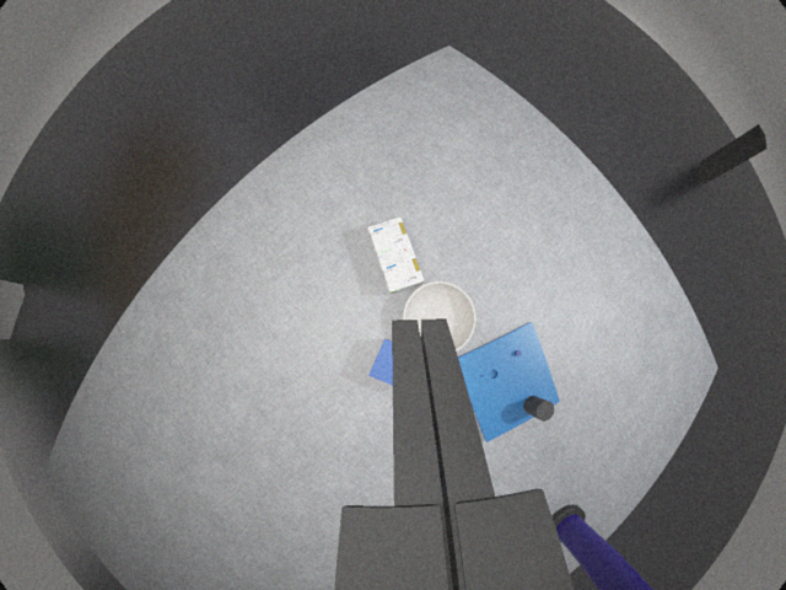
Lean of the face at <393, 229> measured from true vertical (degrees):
90
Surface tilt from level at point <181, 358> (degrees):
0
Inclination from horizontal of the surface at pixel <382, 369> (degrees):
0
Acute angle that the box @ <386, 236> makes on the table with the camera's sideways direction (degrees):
71
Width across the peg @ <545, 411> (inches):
1.3
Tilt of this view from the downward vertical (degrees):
7
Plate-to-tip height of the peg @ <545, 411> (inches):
2.0
